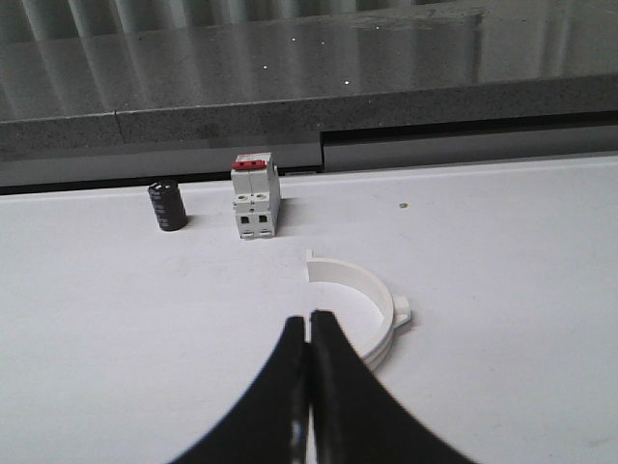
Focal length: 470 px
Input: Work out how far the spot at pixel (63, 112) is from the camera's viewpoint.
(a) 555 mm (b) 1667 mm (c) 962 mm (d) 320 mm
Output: a
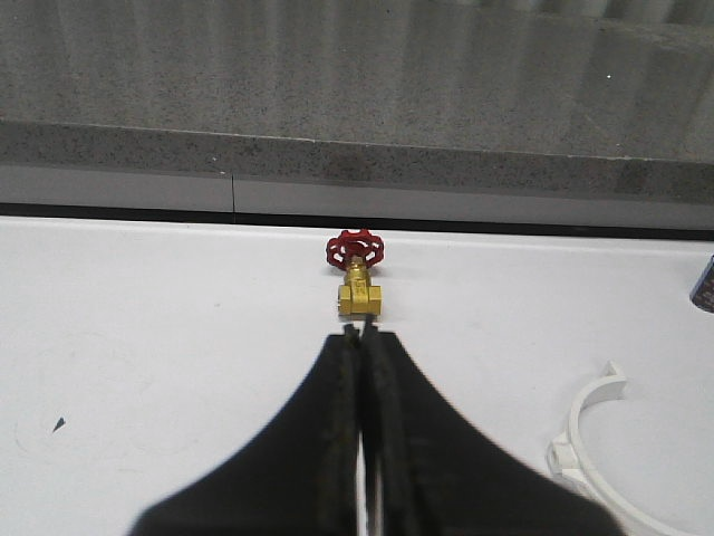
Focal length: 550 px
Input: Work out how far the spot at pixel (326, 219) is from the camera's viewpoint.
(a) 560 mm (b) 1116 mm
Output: a
